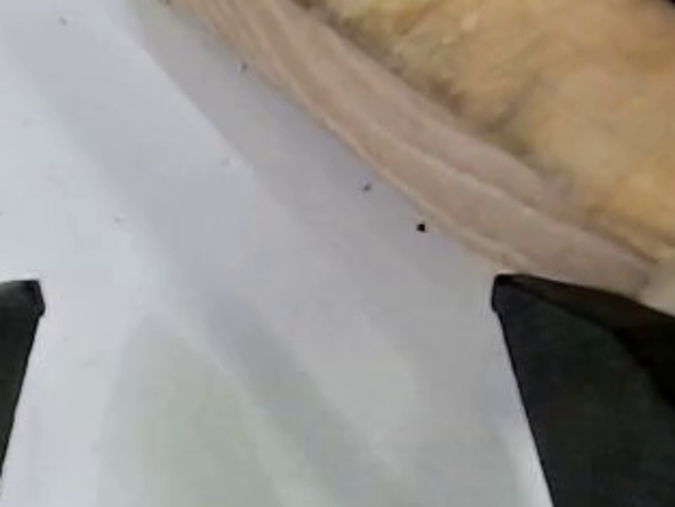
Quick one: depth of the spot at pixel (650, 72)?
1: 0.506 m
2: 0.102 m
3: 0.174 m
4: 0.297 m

2: 0.102 m

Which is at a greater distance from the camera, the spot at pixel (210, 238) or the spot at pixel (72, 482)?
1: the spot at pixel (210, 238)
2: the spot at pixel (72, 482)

1: the spot at pixel (210, 238)

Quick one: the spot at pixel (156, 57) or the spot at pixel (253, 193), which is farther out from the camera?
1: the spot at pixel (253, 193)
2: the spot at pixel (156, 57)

2: the spot at pixel (156, 57)

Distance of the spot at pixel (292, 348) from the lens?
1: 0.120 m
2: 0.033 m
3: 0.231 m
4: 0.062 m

1: 0.120 m

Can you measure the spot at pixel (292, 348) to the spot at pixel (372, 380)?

0.015 m

